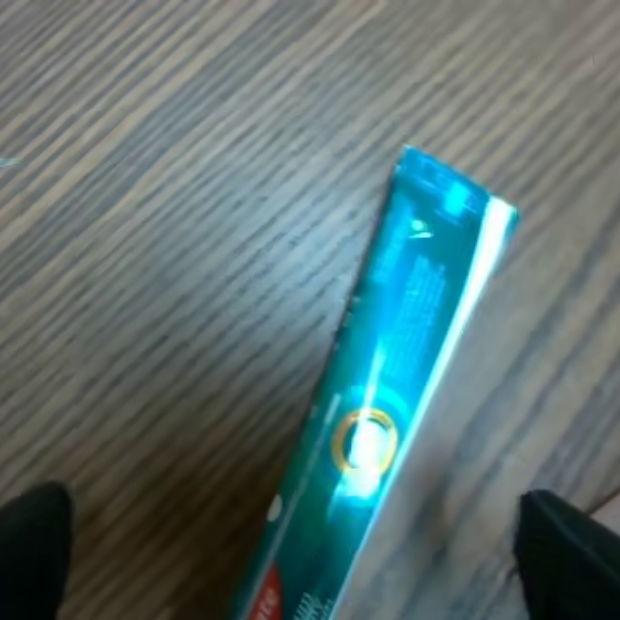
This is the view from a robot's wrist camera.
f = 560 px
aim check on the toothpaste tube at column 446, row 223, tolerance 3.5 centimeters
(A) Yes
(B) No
(B) No
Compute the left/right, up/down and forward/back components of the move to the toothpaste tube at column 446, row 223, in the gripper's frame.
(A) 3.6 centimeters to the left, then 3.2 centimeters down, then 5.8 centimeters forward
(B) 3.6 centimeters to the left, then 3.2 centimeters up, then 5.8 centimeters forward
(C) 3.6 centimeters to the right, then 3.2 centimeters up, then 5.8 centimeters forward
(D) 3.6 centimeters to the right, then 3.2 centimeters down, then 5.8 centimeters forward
(C) 3.6 centimeters to the right, then 3.2 centimeters up, then 5.8 centimeters forward
